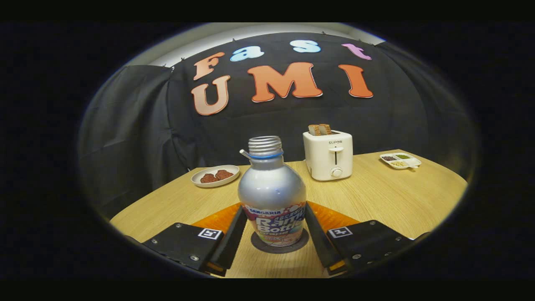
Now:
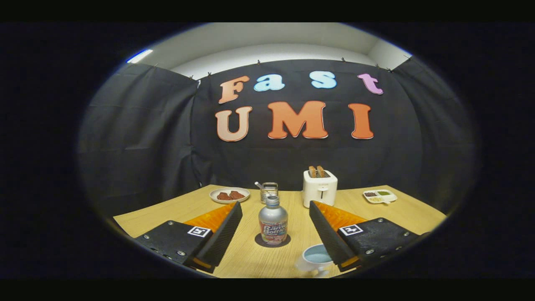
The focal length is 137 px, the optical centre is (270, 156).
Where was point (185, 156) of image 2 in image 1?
[166, 141]
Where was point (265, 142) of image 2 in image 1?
[250, 108]
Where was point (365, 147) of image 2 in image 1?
[367, 106]
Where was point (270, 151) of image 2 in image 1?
[257, 119]
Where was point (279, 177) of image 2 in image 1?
hidden
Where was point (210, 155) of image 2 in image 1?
[191, 136]
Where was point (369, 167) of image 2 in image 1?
[373, 127]
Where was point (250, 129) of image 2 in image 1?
[231, 97]
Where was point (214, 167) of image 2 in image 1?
[198, 148]
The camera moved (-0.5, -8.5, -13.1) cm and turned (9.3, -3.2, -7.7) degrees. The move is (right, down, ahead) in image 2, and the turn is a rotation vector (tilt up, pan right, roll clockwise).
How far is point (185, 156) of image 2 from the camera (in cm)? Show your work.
Same point in image 1: (166, 141)
Lens distortion: too large to triangulate
Depth by eye ≈ 103.4 cm
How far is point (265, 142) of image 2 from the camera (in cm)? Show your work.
Same point in image 1: (250, 108)
Lens distortion: too large to triangulate
Depth by eye ≈ 88.3 cm
